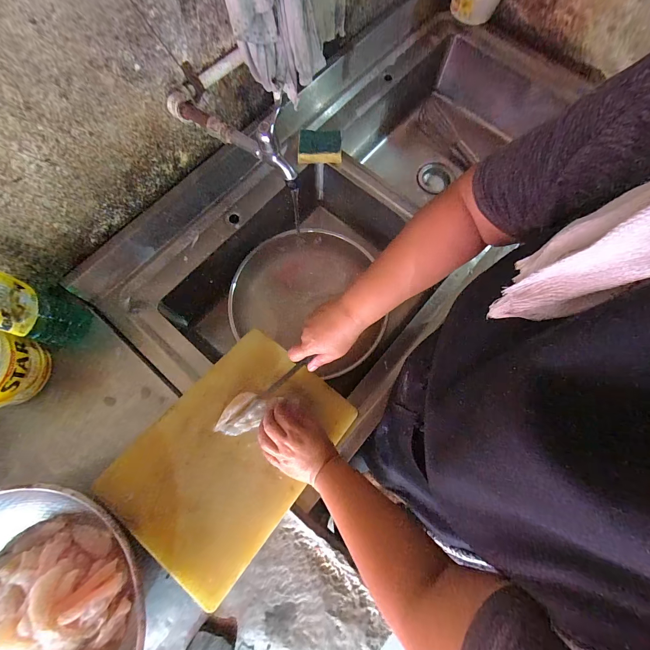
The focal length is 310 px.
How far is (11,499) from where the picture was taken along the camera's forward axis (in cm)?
44.8

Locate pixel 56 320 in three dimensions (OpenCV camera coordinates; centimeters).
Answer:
(-45.9, -0.7, 52.9)

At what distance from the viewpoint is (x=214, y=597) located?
444 mm

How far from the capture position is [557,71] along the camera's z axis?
87.3cm

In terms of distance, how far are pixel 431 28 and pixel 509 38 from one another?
0.216 meters

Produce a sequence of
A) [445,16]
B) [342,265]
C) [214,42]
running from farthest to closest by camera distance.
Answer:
[445,16], [342,265], [214,42]

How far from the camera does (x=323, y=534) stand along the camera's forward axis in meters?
0.506

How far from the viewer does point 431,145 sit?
99.8cm

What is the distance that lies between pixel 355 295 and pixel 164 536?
0.455 meters

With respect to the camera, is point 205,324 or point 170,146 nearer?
point 170,146

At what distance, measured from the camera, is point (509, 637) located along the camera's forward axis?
18.0 cm

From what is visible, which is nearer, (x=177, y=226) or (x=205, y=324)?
(x=177, y=226)

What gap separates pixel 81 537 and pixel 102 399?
0.213 m

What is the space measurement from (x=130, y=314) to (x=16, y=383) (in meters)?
0.194

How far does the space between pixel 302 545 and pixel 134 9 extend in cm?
81.5

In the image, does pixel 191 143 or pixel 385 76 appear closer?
pixel 191 143

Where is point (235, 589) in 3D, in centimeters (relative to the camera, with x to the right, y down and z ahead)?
(-13.9, 41.1, 48.1)

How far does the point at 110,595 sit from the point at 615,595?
0.593 meters

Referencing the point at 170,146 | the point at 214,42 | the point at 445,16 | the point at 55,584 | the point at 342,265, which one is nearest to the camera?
the point at 55,584

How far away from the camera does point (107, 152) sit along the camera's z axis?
503mm

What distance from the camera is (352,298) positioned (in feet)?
1.414

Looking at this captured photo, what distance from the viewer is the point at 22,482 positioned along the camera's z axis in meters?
0.518

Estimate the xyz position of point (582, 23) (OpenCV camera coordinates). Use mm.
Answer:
(658, -771, 792)
